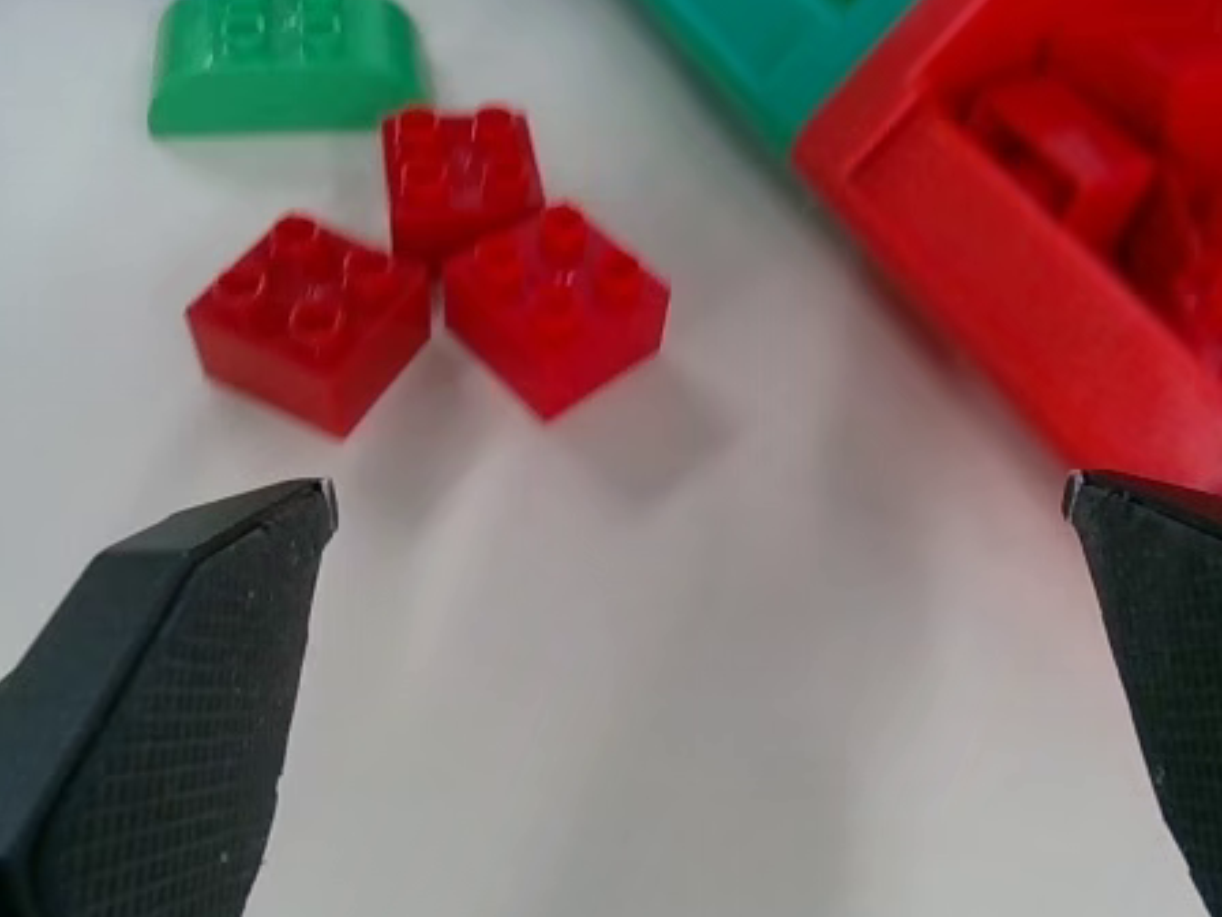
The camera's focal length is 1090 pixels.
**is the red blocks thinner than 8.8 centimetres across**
yep

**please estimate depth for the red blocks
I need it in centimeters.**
20.2 centimetres

